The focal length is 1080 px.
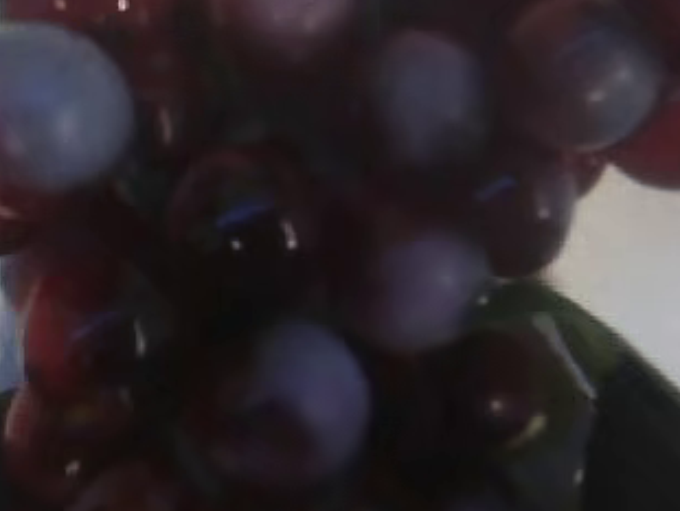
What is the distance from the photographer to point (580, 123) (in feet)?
0.382

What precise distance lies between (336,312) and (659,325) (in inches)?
3.13

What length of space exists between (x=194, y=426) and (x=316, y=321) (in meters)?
0.016

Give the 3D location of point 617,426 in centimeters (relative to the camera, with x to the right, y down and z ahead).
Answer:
(2.8, 1.7, 11.2)

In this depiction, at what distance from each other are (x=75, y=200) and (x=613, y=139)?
58mm

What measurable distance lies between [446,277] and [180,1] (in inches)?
1.63

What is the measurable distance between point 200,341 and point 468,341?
0.108 feet

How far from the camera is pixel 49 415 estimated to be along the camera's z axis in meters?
0.112

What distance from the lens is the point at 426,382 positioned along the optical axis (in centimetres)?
12.4

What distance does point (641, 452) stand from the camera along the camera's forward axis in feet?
0.350

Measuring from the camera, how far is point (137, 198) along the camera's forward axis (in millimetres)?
113

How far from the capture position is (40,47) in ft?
0.305

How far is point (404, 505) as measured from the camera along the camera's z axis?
121mm

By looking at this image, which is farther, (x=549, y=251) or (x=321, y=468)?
(x=549, y=251)

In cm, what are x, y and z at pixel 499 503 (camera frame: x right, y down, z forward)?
(1.7, 2.6, 12.0)

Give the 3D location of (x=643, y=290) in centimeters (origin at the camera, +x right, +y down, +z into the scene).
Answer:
(4.7, 0.5, 17.3)

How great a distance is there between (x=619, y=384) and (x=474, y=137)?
30 mm

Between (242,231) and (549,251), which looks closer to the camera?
(242,231)

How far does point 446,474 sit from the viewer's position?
12.3 centimetres

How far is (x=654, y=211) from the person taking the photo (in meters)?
0.169
